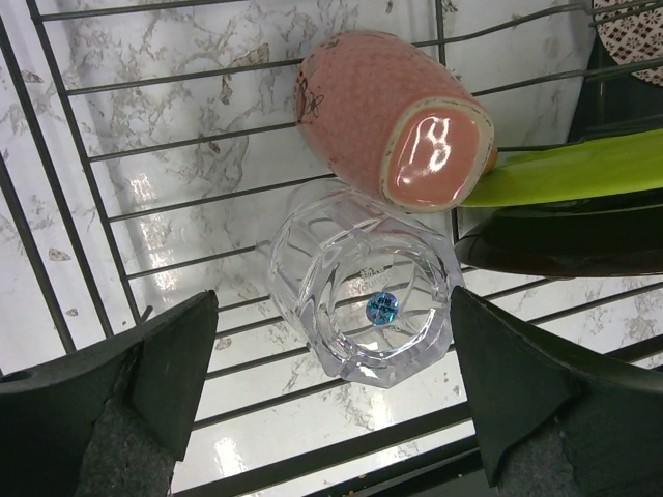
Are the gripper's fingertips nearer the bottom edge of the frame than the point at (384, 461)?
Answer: No.
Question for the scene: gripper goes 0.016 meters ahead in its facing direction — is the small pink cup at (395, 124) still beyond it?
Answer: Yes.
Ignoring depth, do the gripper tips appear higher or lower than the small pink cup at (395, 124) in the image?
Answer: Lower.
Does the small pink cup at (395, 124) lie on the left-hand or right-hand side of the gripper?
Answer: right
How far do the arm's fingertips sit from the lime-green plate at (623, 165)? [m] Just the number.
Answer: 0.116
